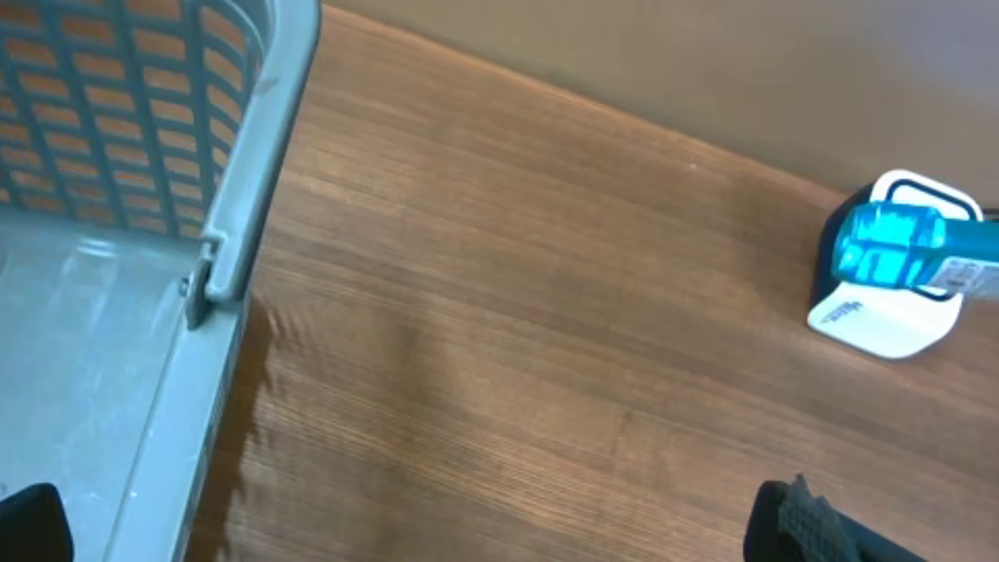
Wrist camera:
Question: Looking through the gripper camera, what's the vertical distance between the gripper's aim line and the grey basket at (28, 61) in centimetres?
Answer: Up by 2.4 cm.

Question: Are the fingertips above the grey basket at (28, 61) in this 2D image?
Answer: No.

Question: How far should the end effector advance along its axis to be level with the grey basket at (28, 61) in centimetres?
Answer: 27.8 cm.

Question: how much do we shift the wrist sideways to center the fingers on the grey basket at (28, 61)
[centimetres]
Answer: Left by 19.1 cm.

